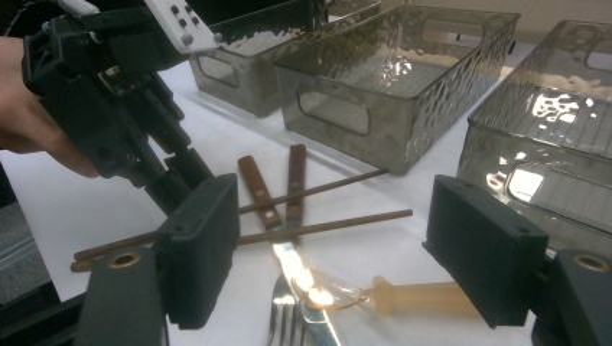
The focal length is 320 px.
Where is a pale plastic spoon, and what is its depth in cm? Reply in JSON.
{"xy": [329, 294], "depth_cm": 19.8}
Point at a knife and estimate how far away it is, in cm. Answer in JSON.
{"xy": [318, 322], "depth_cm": 18.6}
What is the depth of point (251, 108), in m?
0.38
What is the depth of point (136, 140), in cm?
18.3
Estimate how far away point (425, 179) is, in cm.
27.5
